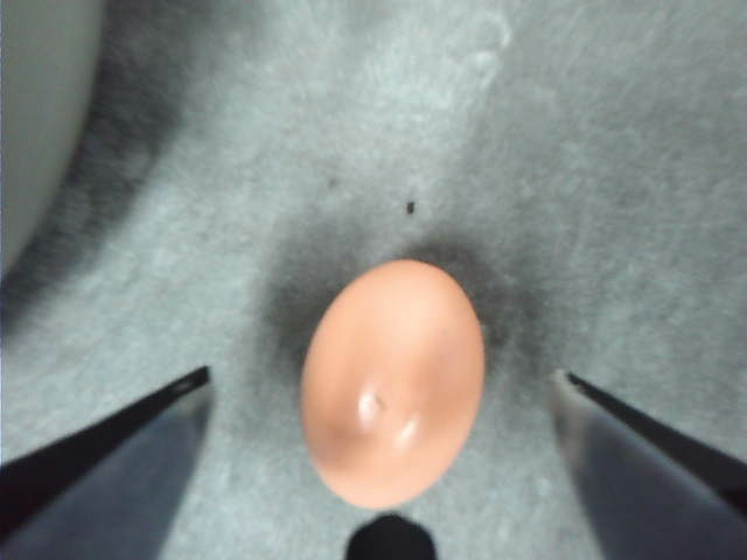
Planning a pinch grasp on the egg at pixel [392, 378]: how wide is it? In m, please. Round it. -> Just about 0.04 m.
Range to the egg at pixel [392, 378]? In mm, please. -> The depth is 117 mm.
